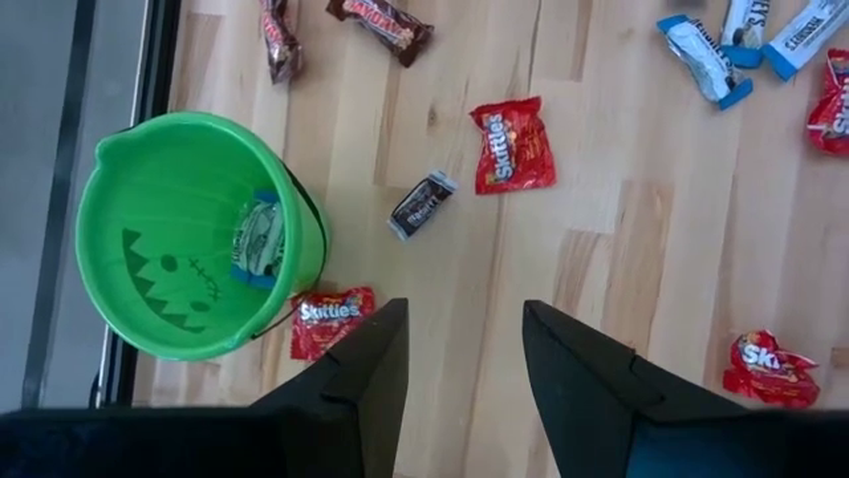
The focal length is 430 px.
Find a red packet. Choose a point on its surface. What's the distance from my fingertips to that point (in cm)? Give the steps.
Where the fingertips would meet: pixel (468, 318), depth ≈ 11.0 cm
Red packet: pixel (328, 316), depth ≈ 39.8 cm
Forward = object depth - fingertip depth = 39.8 - 11.0 = 28.8 cm
Right of the fingertips ≈ -10.3 cm
Down from the fingertips ≈ 4.9 cm
Total distance = √(forward² + right² + down²) = √(28.8² + (-10.3)² + 4.9²) = 31.0 cm
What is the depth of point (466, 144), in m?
0.388
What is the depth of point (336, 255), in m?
0.408
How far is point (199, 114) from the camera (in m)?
0.283
